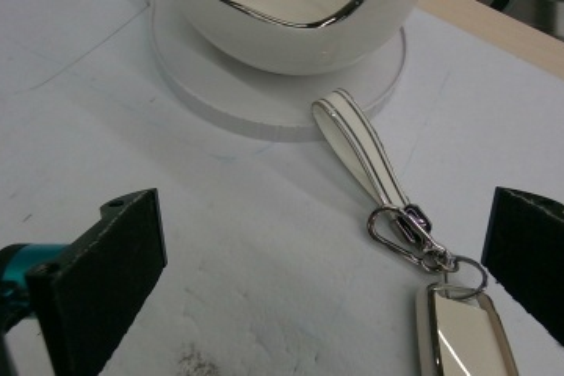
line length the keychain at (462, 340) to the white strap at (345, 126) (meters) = 0.111
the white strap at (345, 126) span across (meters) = 0.023
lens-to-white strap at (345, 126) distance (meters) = 0.168
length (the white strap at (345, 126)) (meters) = 0.067
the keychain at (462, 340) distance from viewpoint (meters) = 0.150
